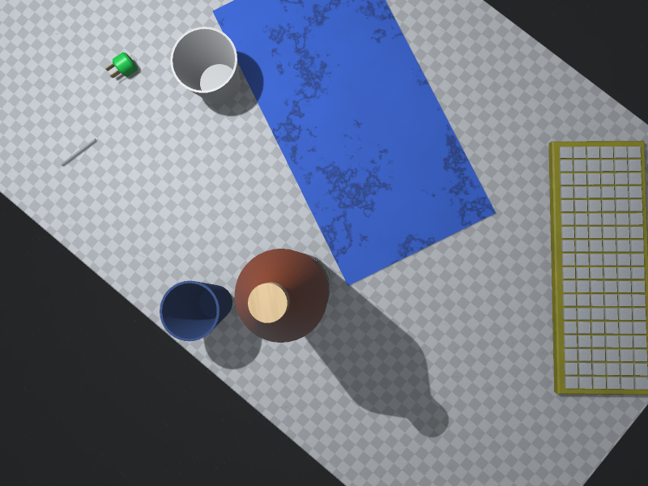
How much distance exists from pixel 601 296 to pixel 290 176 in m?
0.47

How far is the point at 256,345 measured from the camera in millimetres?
641

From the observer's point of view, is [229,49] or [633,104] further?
[633,104]

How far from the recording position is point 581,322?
611mm

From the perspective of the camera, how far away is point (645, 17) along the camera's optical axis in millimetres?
1420

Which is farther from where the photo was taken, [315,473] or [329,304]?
[315,473]

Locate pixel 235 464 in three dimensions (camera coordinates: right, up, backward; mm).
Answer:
(-283, -707, -1396)

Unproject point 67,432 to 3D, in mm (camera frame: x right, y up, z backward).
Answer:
(-831, -616, -1418)

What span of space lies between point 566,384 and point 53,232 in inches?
30.54

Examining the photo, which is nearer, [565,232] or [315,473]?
[565,232]

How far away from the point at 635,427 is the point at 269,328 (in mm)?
1502

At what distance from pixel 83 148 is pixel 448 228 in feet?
1.82

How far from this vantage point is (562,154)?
0.62 metres

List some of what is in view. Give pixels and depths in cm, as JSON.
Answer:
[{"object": "cup", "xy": [206, 64], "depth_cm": 65.1}, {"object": "keyboard", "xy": [598, 266], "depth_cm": 61.6}, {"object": "plug", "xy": [122, 66], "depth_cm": 63.5}, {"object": "bottle", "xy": [283, 293], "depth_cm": 33.2}]

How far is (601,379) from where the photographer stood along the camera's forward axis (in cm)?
60.6

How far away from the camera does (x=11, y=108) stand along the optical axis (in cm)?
66.9

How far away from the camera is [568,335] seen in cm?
61.0

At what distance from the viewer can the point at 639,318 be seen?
23.96 inches
